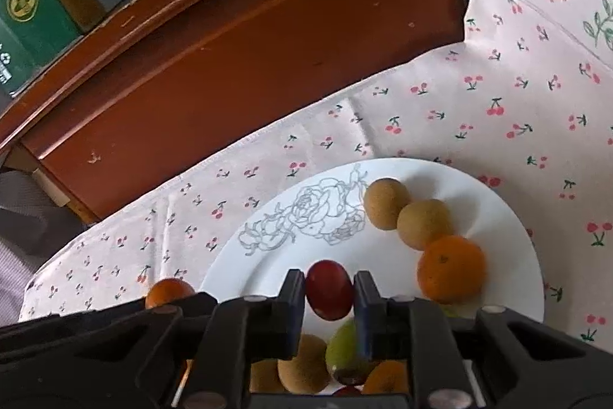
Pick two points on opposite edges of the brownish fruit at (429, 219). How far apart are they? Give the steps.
Real span ≈ 2.9 cm
Edges: (400, 236), (447, 209)
Span in pixels = √((447 − 400)² + (236 − 209)²) = 54 px
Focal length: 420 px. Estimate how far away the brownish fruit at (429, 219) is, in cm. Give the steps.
Depth = focal length × real span ÷ span in pixels = 420 × 2.9 ÷ 54 = 22.6 cm
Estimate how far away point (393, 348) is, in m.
0.094
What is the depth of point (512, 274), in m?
0.180
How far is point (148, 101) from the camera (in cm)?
33.0
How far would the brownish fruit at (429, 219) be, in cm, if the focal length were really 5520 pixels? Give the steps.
Depth = focal length × real span ÷ span in pixels = 5520 × 2.9 ÷ 54 = 296.4 cm
